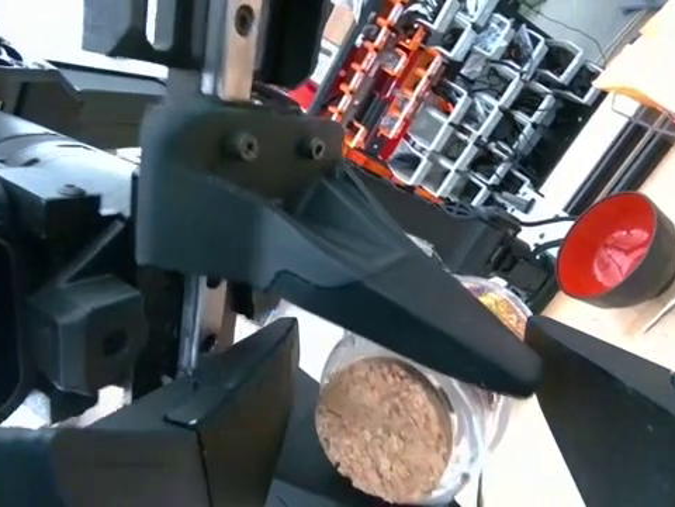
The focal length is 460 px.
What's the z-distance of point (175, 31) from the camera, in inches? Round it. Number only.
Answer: 4
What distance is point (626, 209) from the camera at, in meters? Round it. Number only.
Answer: 0.42
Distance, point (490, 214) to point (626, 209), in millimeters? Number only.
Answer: 147
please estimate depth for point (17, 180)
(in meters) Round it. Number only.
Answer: 0.10
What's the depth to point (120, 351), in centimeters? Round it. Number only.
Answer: 10
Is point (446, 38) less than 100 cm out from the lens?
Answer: No.
